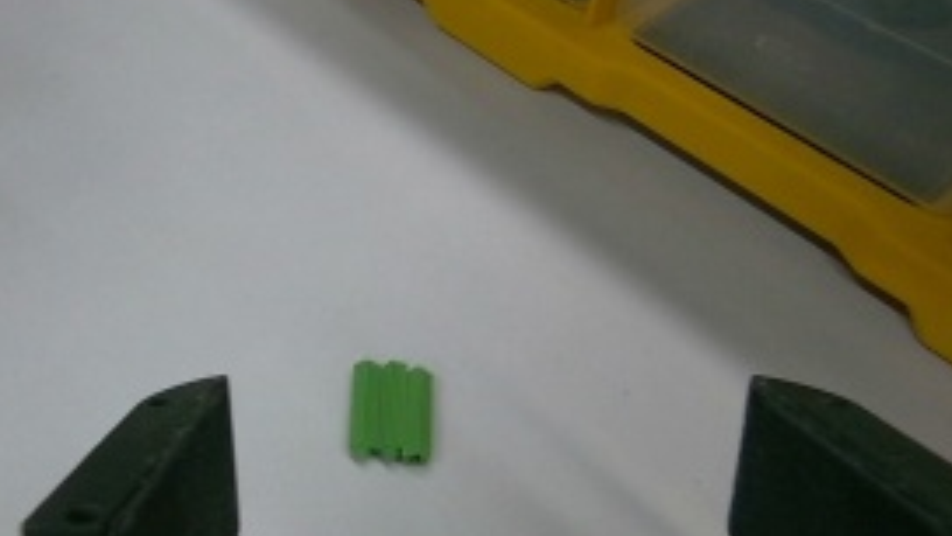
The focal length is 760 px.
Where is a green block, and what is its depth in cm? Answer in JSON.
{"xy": [393, 411], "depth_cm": 18.5}
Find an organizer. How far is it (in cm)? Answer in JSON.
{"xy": [908, 292], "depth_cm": 19.7}
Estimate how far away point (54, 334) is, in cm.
19.8
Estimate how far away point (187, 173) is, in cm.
23.2
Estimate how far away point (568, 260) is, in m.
0.216
